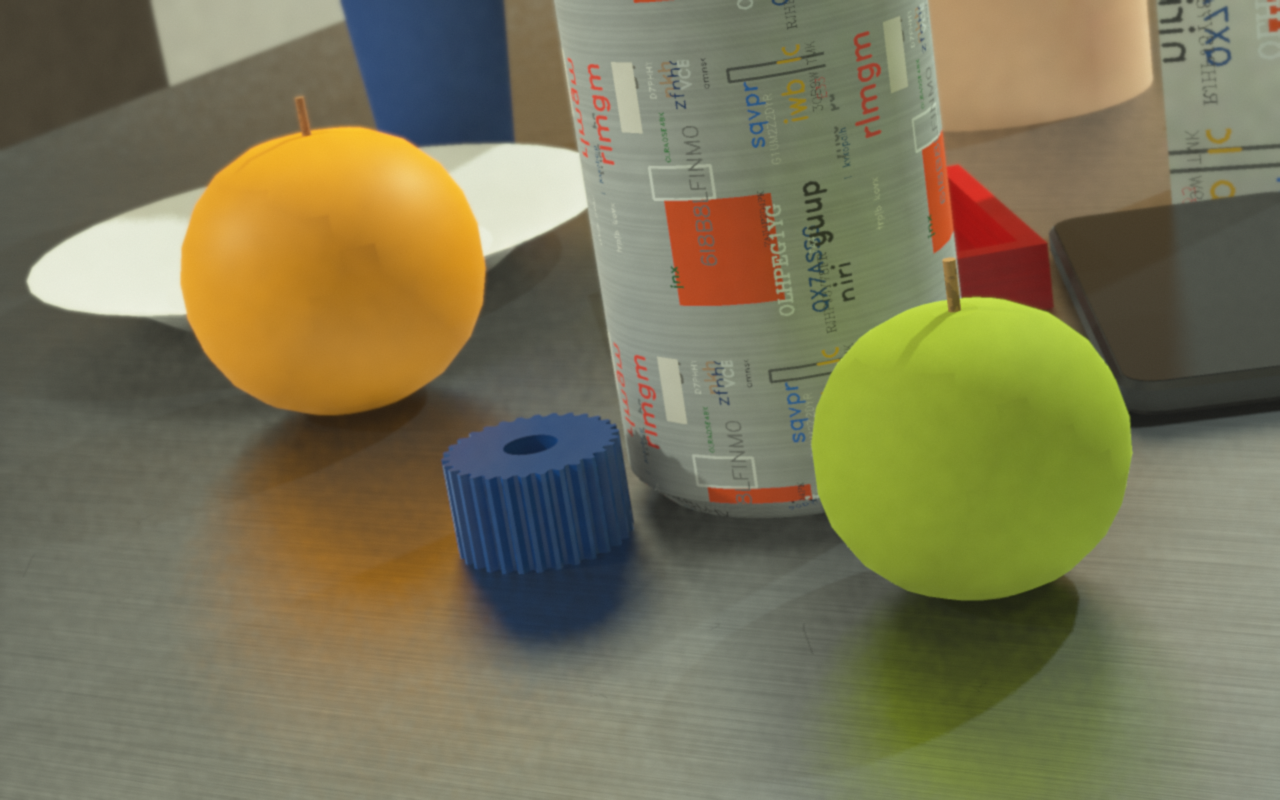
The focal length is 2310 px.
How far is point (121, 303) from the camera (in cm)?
72.4
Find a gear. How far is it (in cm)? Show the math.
Location: (538, 492)
Edge pixels: (451, 508), (626, 478)
Apparent size = sqrt((626 - 451)^2 + (508 - 478)^2) = 178 px
True size: about 3.8 cm
Depth = focal length * true size / apparent size = 2310 * 3.8 / 178 = 49.3 cm
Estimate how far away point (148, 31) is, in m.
4.146
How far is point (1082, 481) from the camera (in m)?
0.425
